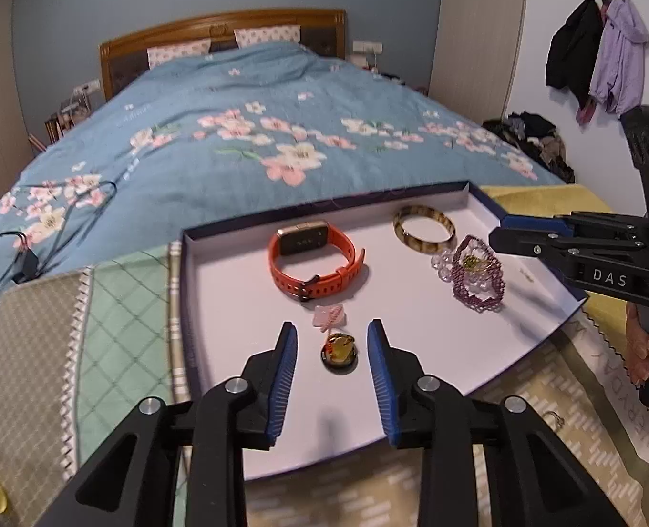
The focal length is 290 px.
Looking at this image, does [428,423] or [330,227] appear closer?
[428,423]

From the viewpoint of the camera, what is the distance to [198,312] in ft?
0.639

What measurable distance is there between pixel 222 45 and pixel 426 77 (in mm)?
1760

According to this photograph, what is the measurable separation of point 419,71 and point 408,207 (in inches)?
100.73

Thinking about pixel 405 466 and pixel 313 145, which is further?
pixel 313 145

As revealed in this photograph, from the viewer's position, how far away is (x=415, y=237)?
263 mm

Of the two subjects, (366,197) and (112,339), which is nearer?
(112,339)

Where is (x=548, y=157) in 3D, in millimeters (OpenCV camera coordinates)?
(1219, -572, 1175)

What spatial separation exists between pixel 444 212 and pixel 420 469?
0.253 meters

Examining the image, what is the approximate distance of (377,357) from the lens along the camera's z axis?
9.9 cm

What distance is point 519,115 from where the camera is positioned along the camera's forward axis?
1.300 meters

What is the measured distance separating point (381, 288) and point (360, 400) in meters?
0.090

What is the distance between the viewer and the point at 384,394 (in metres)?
0.082

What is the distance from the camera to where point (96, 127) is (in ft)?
2.556

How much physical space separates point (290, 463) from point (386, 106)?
1039mm

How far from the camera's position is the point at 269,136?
554 millimetres

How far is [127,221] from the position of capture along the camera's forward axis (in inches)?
14.01

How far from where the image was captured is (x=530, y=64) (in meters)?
1.169

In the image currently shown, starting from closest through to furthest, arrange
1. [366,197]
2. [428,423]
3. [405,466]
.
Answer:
1. [428,423]
2. [405,466]
3. [366,197]

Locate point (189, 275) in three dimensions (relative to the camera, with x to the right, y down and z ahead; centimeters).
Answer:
(-10.1, 1.0, 20.3)

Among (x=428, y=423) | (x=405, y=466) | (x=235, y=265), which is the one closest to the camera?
(x=428, y=423)

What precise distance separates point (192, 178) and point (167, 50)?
172.1 centimetres

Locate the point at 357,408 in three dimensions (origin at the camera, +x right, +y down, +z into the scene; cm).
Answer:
(1.9, 8.4, 15.5)
